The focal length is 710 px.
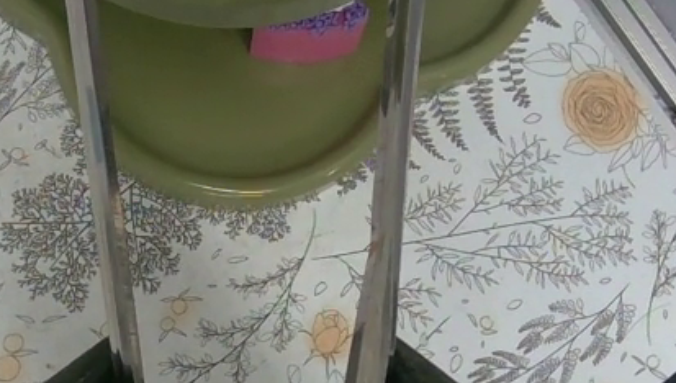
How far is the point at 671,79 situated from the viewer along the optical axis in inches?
16.05

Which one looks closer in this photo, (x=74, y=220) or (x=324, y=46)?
(x=74, y=220)

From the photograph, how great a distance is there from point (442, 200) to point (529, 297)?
0.060 meters

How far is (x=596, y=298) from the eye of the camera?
344mm

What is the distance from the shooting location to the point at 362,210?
0.327 meters

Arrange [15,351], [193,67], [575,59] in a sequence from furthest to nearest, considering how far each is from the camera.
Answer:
1. [575,59]
2. [193,67]
3. [15,351]

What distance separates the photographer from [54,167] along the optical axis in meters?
0.300

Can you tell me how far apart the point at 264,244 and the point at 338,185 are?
0.143ft

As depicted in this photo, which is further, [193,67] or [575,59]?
[575,59]

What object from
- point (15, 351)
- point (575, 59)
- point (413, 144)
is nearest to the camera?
point (15, 351)

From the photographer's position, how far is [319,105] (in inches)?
12.75

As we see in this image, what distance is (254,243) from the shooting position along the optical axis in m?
0.313

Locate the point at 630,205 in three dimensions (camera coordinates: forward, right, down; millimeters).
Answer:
(359, 139, 8)

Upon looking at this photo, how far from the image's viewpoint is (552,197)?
350 millimetres

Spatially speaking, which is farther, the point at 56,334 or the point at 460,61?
the point at 460,61

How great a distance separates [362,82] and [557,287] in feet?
0.431

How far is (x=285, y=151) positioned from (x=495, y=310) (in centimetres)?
12.1

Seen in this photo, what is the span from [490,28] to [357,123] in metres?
0.080

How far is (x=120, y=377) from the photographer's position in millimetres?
124

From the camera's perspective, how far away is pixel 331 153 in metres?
0.315

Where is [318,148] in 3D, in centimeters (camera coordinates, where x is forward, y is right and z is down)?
(31.8, -1.0, -1.9)

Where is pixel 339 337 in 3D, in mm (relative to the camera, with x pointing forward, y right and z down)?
(313, 0, 65)

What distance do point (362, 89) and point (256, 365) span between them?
133 millimetres
